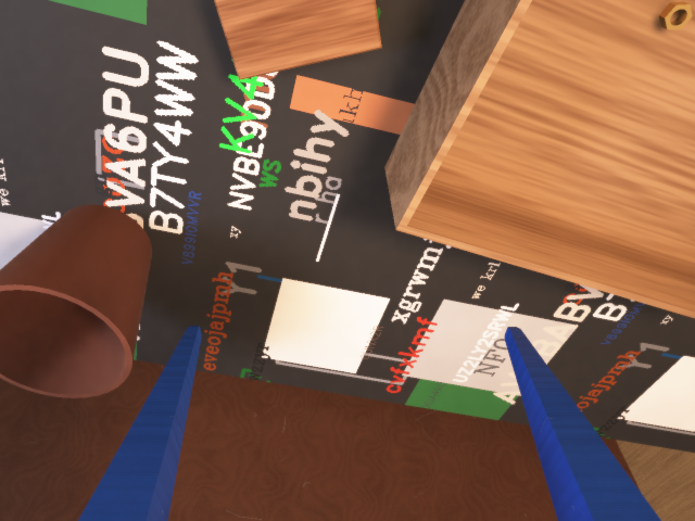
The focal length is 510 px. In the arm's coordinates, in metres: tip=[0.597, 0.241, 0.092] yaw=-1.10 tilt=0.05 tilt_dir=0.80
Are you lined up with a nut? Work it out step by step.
Nut: at (680, 20)
Going straight down, the gripper lands at: (341, 116)
Error right in the picture ≈ 0.140 m
Error up in the picture ≈ 0.046 m
Picture right, in the arm's axes = (cos(yaw), sin(yaw)) = (cos(-1.10), sin(-1.10)) = (0.454, -0.891)
Picture up, in the arm's axes = (-sin(yaw), cos(yaw)) = (0.891, 0.454)
Move = error right × picture right + error up × picture up = 0.140 × (0.454, -0.891) + 0.046 × (0.891, 0.454) = (0.105, -0.104) m
New position = tip + move = (0.597, 0.241) + (0.105, -0.104) = (0.702, 0.137) m
Distance to move = √(0.105² + (-0.104)²) = 0.148 m
Lined up (within 0.02 m)? 0.148 ≥ 0.02, so no
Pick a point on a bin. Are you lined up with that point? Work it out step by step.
Bin: at (604, 150)
Going straight down, the gripper lands at: (341, 116)
Error right in the picture ≈ 0.131 m
Error up in the picture ≈ -0.015 m
Picture right, in the arm's axes = (cos(yaw), sin(yaw)) = (cos(-1.10), sin(-1.10)) = (0.454, -0.891)
Picture up, in the arm's axes = (-sin(yaw), cos(yaw)) = (0.891, 0.454)
Move = error right × picture right + error up × picture up = 0.131 × (0.454, -0.891) + (-0.015) × (0.891, 0.454) = (0.046, -0.124) m
New position = tip + move = (0.597, 0.241) + (0.046, -0.124) = (0.643, 0.117) m
Distance to move = √(0.046² + (-0.124)²) = 0.132 m
Lined up (within 0.02 m)? 0.132 ≥ 0.02, so no
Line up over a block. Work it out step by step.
Block: at (295, 32)
Going straight down, the gripper lands at: (341, 116)
Error right in the picture ≈ -0.022 m
Error up in the picture ≈ 0.044 m
Picture right, in the arm's axes = (cos(yaw), sin(yaw)) = (cos(-1.10), sin(-1.10)) = (0.454, -0.891)
Picture up, in the arm's axes = (-sin(yaw), cos(yaw)) = (0.891, 0.454)
Move = error right × picture right + error up × picture up = -0.022 × (0.454, -0.891) + 0.044 × (0.891, 0.454) = (0.029, 0.040) m
New position = tip + move = (0.597, 0.241) + (0.029, 0.040) = (0.626, 0.281) m
Distance to move = √(0.029² + 0.040²) = 0.049 m
Lined up before the move (within 0.02 m)? 0.049 ≥ 0.02, so no
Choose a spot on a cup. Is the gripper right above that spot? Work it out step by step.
Cup: at (57, 329)
Going straight down, the gripper lands at: (341, 116)
Error right in the picture ≈ -0.157 m
Error up in the picture ≈ -0.108 m
Picture right, in the arm's axes = (cos(yaw), sin(yaw)) = (cos(-1.10), sin(-1.10)) = (0.454, -0.891)
Picture up, in the arm's axes = (-sin(yaw), cos(yaw)) = (0.891, 0.454)
Move = error right × picture right + error up × picture up = -0.157 × (0.454, -0.891) + (-0.108) × (0.891, 0.454) = (-0.168, 0.091) m
New position = tip + move = (0.597, 0.241) + (-0.168, 0.091) = (0.429, 0.332) m
Distance to move = √((-0.168)² + 0.091²) = 0.191 m
Lined up (within 0.02 m)? 0.191 ≥ 0.02, so no
